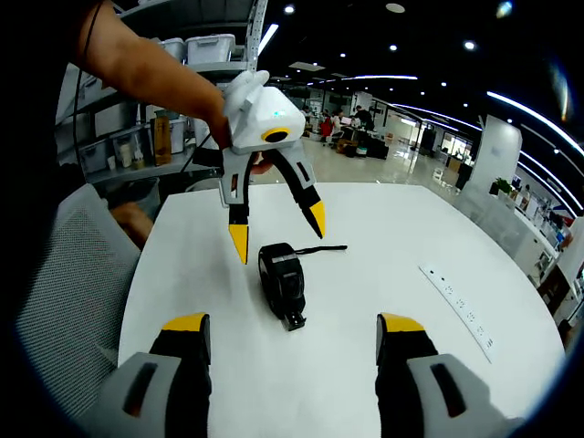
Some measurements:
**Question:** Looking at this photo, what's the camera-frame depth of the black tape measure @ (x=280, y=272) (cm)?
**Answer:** 22.1 centimeters

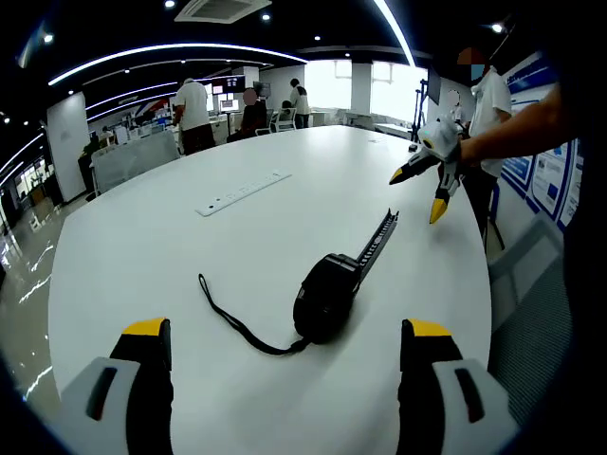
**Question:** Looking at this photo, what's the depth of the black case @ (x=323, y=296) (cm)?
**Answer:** 17.0 centimeters

